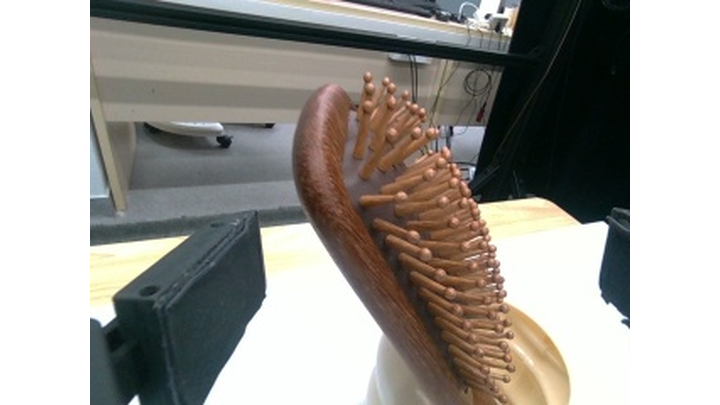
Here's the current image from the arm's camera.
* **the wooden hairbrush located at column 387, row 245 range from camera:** 9.5 centimeters
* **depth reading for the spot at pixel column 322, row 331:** 28.6 centimeters
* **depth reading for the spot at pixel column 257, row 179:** 162.6 centimeters
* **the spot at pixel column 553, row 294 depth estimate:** 35.6 centimeters
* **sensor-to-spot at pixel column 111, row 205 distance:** 130.5 centimeters
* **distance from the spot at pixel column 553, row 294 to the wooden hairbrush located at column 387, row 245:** 33.3 centimeters
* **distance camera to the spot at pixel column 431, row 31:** 132.0 centimeters
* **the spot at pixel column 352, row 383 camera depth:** 25.3 centimeters
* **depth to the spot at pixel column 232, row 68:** 120.3 centimeters
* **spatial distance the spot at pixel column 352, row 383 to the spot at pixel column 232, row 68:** 116.8 centimeters
